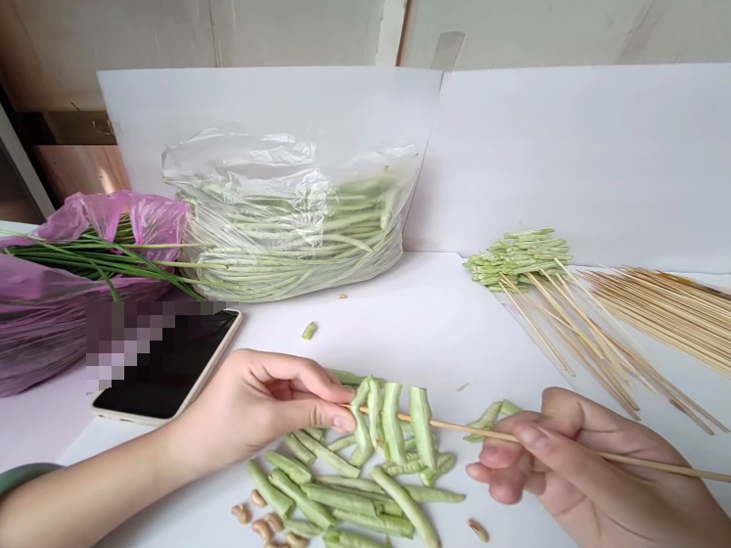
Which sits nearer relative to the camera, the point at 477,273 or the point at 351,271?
the point at 351,271

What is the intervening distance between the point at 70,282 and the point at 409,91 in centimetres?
50.3

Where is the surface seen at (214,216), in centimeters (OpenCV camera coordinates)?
(-17.5, -8.8, 32.1)

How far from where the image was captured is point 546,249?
0.439 metres

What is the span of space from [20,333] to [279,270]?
239mm

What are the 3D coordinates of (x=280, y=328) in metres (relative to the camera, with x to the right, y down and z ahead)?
(-0.099, 0.085, 0.352)

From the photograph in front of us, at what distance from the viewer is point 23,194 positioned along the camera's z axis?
418 millimetres

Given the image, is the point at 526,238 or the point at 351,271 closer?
the point at 351,271

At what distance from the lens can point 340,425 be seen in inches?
7.45

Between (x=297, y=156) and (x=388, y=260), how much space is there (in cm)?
23.8

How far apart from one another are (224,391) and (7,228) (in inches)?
14.68

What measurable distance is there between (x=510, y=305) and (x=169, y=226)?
45.1 cm

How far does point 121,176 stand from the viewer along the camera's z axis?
465 mm

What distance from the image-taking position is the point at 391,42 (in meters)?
0.378

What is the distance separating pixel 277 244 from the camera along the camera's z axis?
33.8 cm

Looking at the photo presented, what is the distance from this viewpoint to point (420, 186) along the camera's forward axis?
0.507m

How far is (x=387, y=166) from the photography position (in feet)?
1.225

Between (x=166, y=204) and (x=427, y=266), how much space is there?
420 millimetres

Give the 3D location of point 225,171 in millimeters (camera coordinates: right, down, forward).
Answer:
(-175, -172, 341)

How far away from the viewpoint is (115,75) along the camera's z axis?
0.341 m
